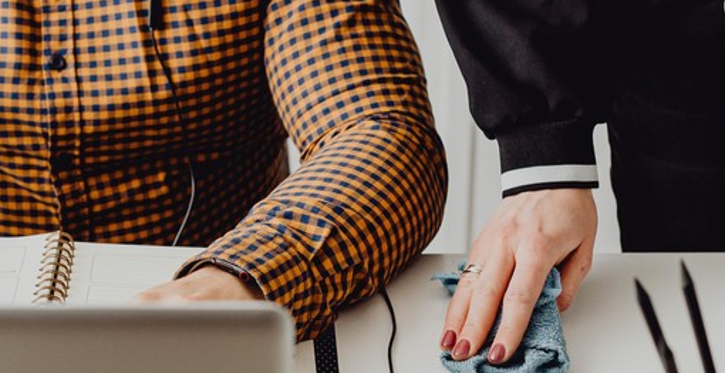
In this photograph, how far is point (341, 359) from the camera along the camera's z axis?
3.38 feet

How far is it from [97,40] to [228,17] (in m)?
0.13

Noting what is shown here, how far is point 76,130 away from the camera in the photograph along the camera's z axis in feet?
4.31

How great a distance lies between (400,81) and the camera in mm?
1284

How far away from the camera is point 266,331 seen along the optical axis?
64 cm

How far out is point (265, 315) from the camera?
637mm

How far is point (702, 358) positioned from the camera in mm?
708

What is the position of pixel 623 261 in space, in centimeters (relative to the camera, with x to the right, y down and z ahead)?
(23, 6, 120)

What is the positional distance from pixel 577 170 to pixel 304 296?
0.97 feet

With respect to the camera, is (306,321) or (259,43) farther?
(259,43)

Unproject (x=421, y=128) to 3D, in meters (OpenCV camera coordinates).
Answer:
(0.06, -0.05, 1.25)

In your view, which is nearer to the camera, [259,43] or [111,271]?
[111,271]

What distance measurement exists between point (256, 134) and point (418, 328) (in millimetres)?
428

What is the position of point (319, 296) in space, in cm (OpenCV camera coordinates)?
(-3, 9, 105)

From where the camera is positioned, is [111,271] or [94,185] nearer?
[111,271]

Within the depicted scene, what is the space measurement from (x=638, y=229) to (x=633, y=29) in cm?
22

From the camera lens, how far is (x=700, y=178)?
4.34 feet

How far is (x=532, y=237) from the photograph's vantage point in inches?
43.8

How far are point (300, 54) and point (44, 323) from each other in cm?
70

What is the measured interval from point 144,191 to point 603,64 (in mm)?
486

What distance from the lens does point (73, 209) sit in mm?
1364
